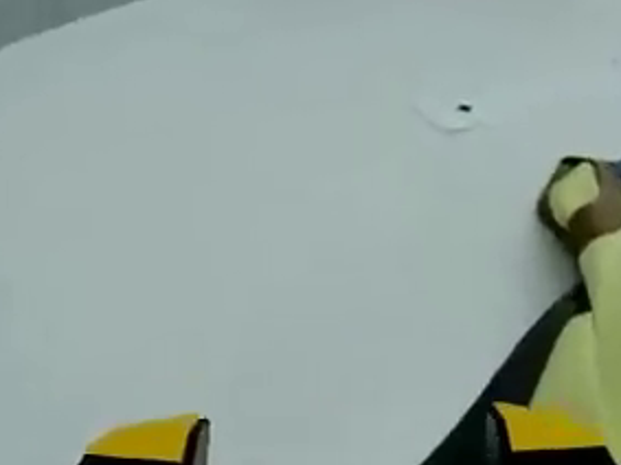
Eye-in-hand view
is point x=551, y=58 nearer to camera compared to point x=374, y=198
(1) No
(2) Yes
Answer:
1
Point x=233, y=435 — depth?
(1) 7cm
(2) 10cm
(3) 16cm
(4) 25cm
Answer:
3
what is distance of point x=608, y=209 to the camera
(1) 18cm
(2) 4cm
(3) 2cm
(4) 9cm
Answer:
1
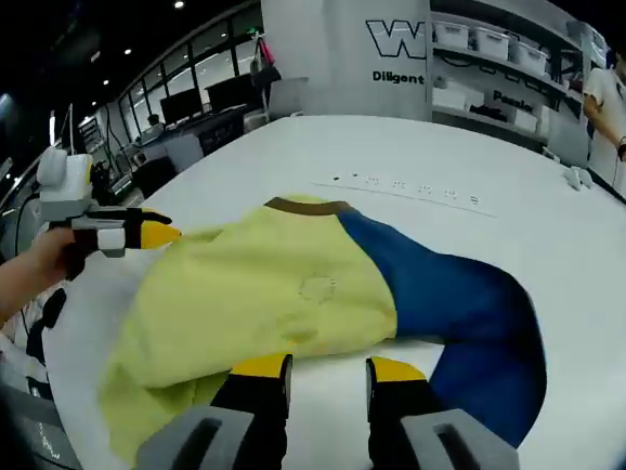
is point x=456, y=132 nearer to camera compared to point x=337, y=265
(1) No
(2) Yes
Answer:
1
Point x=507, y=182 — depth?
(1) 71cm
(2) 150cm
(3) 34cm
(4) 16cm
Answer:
3
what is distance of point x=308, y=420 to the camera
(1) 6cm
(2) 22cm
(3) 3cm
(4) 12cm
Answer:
4
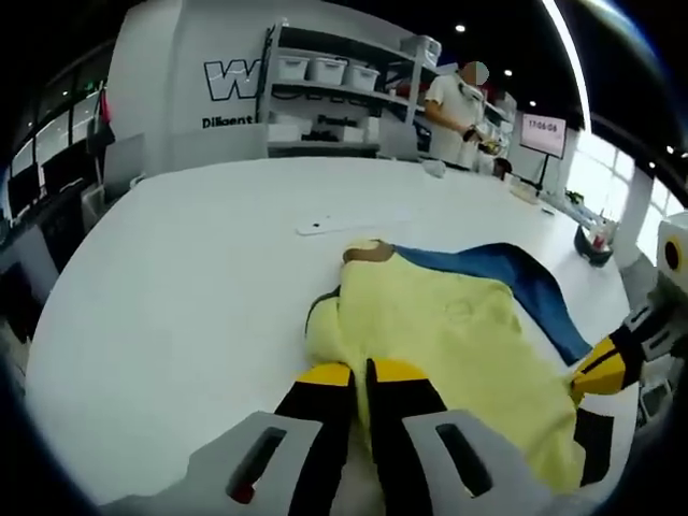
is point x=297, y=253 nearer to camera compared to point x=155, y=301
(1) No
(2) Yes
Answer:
1
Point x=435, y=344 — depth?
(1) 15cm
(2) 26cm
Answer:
1
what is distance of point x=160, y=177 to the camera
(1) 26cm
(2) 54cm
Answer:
2
